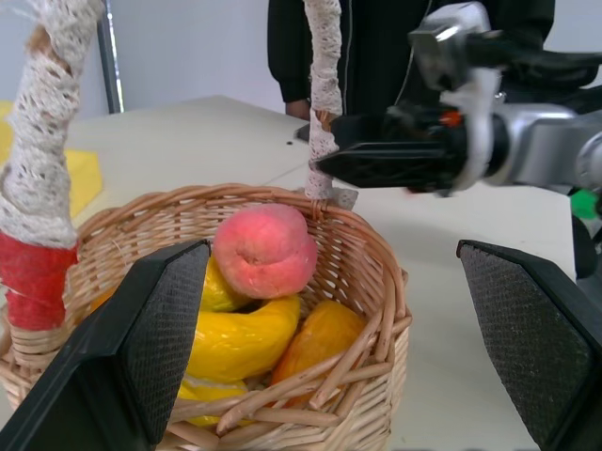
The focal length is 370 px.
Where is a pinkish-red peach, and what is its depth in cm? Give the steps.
Location: (264, 248)
Opposite edges: (219, 268), (310, 237)
Apparent size = √((310 - 219)² + (268 - 237)²) = 96 px
Actual size ≈ 6.1 cm
Distance = focal length × actual size / apparent size = 370 × 6.1 / 96 = 23.5 cm
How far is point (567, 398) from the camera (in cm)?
6.2
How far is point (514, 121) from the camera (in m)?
0.216
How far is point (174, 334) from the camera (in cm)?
7.8
